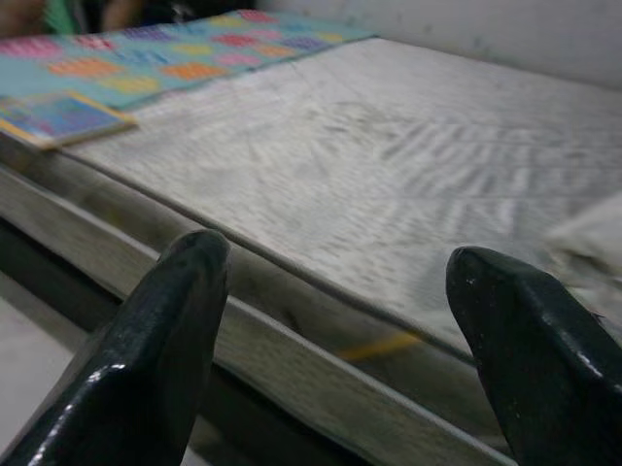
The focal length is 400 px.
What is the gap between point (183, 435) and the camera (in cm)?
7.3

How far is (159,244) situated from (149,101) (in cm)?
39.7

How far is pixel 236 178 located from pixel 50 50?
737mm

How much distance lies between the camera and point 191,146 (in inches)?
23.61

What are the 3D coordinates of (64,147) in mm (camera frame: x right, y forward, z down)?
(-355, 555, -123)

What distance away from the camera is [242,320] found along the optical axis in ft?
1.386

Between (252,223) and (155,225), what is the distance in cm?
11.7

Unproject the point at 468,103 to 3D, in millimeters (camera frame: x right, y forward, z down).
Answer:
(360, 919, -305)

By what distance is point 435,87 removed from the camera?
39.28 inches

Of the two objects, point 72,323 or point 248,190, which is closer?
point 248,190

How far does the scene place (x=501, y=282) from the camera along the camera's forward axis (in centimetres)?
7.7

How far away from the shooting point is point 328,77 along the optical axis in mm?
973

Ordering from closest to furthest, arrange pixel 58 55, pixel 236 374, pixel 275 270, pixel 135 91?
1. pixel 275 270
2. pixel 236 374
3. pixel 135 91
4. pixel 58 55

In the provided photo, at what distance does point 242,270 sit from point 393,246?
0.168 meters

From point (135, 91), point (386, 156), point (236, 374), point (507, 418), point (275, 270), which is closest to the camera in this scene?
point (507, 418)

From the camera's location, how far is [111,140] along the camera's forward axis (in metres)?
0.592

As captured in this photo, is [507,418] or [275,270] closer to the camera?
[507,418]

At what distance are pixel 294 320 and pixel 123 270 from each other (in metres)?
0.272

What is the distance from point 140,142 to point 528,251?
0.556 meters

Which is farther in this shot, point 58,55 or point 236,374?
point 58,55

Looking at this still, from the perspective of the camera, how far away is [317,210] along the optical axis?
19.16 inches

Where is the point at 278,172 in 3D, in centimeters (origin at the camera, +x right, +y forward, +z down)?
(-5.1, 55.5, -8.6)

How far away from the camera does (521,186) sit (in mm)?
600
